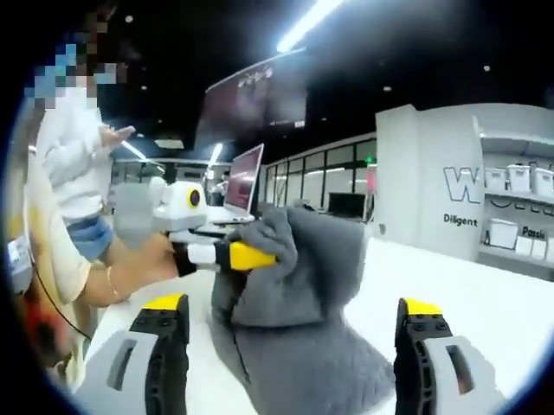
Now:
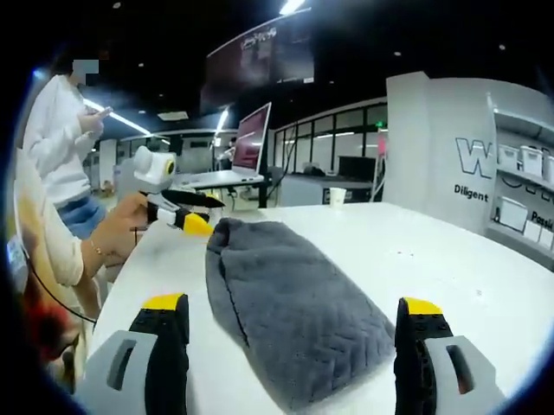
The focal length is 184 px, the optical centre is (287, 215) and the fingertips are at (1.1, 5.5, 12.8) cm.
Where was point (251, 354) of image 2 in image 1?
[252, 390]
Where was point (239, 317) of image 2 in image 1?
[242, 359]
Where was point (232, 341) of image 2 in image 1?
[233, 376]
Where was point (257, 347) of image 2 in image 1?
[259, 385]
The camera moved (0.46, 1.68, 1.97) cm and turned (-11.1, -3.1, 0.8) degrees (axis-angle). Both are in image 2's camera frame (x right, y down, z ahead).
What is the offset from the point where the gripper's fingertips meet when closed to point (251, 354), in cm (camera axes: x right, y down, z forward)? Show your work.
Match in image 1: (252, 390)
Lens distortion: too large to triangulate
Estimated depth: about 14.5 cm
Right of the camera: about -3.6 cm
Down from the camera: about 14.1 cm
Offset = (right, down, depth) - fingertips = (-3.6, 14.1, 14.5) - (1.1, 5.5, 12.8) = (-4.7, 8.6, 1.7) cm
Is that point where the fingertips would close? no
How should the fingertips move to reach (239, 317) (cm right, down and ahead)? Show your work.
Match in image 1: (242, 359)
Lens distortion: too large to triangulate
Estimated depth: about 18.2 cm
Right of the camera: about -5.5 cm
Down from the camera: about 11.7 cm
Offset = (right, down, depth) - fingertips = (-5.5, 11.7, 18.2) - (1.1, 5.5, 12.8) = (-6.6, 6.2, 5.4) cm
Is that point where the fingertips would close? no
